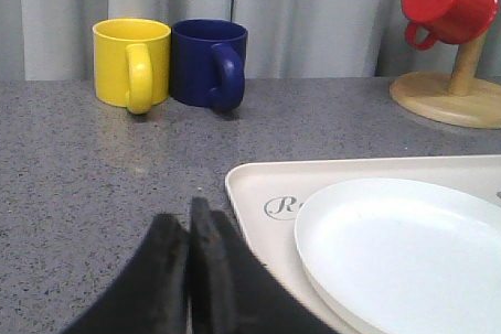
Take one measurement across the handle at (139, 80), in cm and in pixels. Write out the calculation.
Actual size ≈ 7.4 cm
Edges: (139, 44), (139, 114)
Size in the image = 114 − 44 = 70 px
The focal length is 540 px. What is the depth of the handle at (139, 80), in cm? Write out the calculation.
Depth = focal length × actual size / size in the image = 540 × 7.4 / 70 = 57.1 cm
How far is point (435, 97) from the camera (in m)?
0.657
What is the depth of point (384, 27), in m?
0.719
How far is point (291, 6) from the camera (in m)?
0.689
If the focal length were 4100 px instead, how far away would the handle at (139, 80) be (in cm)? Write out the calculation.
Depth = focal length × actual size / size in the image = 4100 × 7.4 / 70 = 433.4 cm
